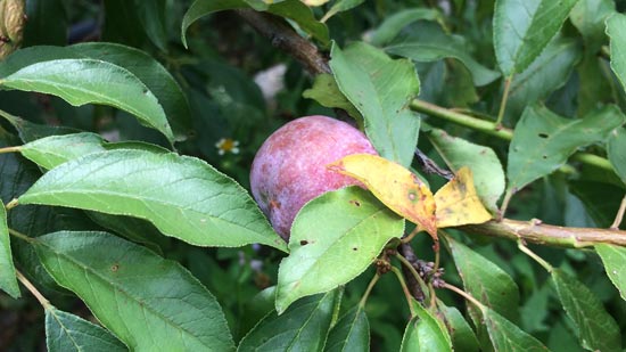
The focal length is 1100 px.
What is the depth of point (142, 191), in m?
0.329
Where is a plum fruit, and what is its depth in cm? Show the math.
Location: (302, 165)
Edge pixels: (260, 206), (347, 123)
Size in the image = sqrt((347 - 260)**2 + (206 - 123)**2) = 120 px
Physical size ~ 4.2 cm
Distance = focal length * physical size / size in the image = 1100 * 4.2 / 120 = 38.5 cm
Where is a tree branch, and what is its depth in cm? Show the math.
Location: (287, 40)
Edge pixels: (241, 9), (329, 71)
Size in the image = sqrt((329 - 241)**2 + (71 - 9)**2) = 108 px
Physical size ~ 4.4 cm
Distance = focal length * physical size / size in the image = 1100 * 4.4 / 108 = 44.8 cm
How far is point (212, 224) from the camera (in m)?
0.330
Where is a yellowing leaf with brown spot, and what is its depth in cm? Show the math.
Location: (392, 187)
Edge pixels: (346, 156), (435, 220)
Size in the image = sqrt((435 - 346)**2 + (220 - 156)**2) = 110 px
Physical size ~ 3.6 cm
Distance = focal length * physical size / size in the image = 1100 * 3.6 / 110 = 36.0 cm
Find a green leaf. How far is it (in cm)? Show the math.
Location: (158, 195)
Edge pixels: (44, 174), (283, 243)
Size in the image = sqrt((283 - 44)**2 + (243 - 174)**2) = 249 px
Physical size ~ 7.5 cm
Distance = focal length * physical size / size in the image = 1100 * 7.5 / 249 = 33.1 cm
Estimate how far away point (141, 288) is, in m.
0.341
